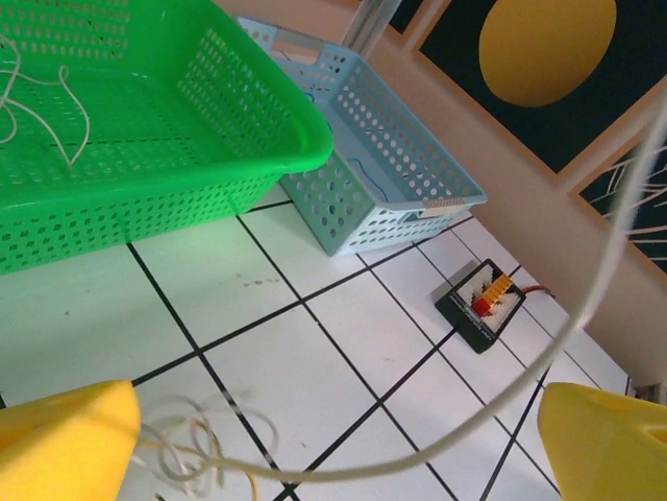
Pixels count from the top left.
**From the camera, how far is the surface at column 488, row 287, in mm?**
476 mm

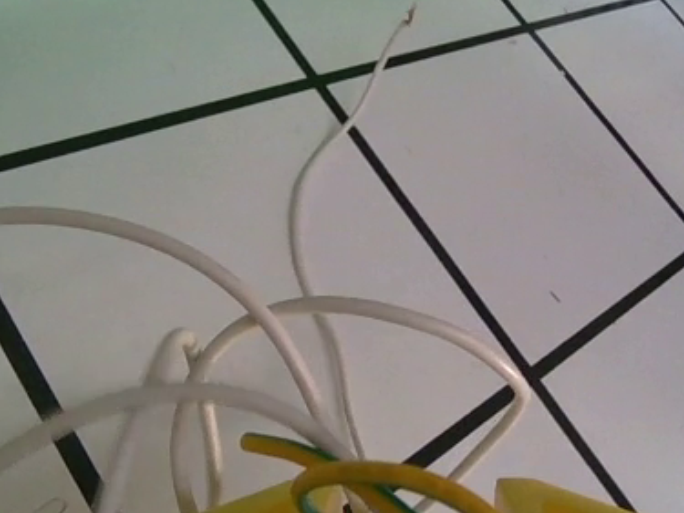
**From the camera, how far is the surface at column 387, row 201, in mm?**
192 mm

